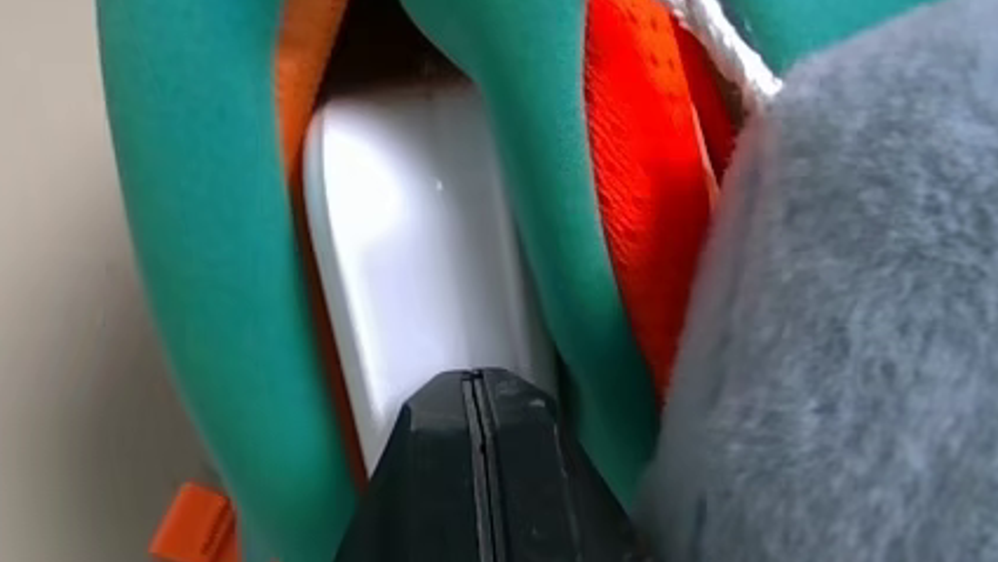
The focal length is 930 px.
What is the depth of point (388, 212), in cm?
11.1
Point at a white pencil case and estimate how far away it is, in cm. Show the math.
Pixel: (407, 250)
Opposite edges: (325, 289), (516, 242)
Size in the image = sqrt((516 - 325)^2 + (289 - 242)^2) = 197 px
True size ≈ 2.3 cm
Depth = focal length * true size / size in the image = 930 * 2.3 / 197 = 10.9 cm
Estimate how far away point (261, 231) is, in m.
0.112
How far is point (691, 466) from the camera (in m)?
0.087
